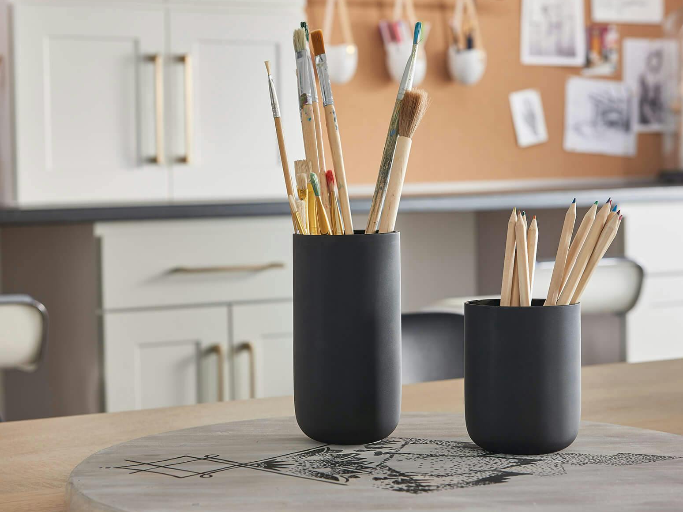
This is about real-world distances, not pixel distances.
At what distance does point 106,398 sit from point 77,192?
19.9 inches

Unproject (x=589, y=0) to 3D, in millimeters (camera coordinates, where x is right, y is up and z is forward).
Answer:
(848, 875, 3303)

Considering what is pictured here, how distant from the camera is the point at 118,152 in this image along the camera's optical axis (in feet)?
7.62

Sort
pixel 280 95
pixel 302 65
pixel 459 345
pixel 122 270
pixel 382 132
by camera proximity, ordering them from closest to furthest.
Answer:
pixel 302 65 → pixel 459 345 → pixel 122 270 → pixel 280 95 → pixel 382 132

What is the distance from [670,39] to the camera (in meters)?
3.41

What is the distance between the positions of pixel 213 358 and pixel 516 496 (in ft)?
5.61

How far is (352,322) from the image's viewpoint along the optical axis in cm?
67

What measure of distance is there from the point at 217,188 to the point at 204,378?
50 cm

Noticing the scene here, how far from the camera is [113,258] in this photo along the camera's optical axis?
2111mm

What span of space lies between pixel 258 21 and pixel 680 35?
1.66 m

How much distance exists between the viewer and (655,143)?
3458 millimetres

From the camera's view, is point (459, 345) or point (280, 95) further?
point (280, 95)

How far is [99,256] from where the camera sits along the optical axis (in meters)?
2.11

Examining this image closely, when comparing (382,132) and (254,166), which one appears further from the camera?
(382,132)

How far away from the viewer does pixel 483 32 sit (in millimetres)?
3143

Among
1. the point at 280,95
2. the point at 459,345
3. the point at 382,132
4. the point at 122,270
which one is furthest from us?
the point at 382,132

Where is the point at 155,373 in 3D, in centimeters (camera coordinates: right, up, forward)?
(-42, -27, 217)

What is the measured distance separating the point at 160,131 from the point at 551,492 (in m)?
1.91

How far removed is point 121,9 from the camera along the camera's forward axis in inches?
90.6

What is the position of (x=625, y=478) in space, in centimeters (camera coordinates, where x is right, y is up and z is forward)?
(17, -14, 60)

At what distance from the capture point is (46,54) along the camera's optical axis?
2.24 m

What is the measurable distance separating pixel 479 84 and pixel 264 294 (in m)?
1.27

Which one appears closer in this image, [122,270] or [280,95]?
[122,270]
